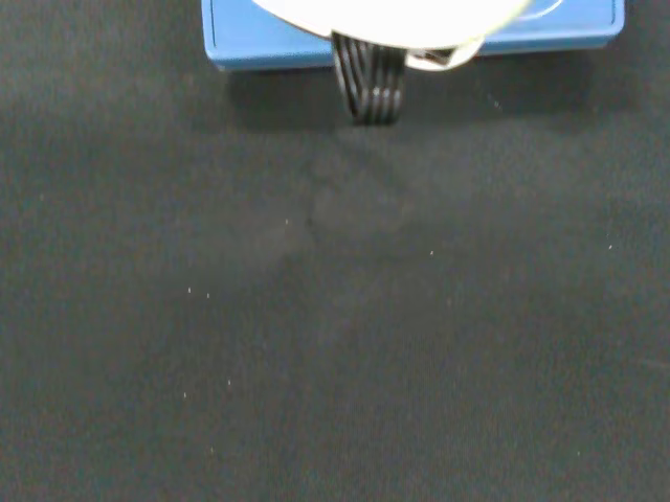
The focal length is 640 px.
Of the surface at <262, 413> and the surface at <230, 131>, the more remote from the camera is the surface at <230, 131>.
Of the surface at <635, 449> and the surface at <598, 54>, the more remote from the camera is the surface at <598, 54>.
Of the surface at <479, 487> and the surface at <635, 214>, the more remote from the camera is the surface at <635, 214>.
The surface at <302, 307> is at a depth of 23.1 cm.
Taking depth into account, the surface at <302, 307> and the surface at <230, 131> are 8.0 cm apart.
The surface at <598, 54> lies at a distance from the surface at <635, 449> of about 15.5 cm.
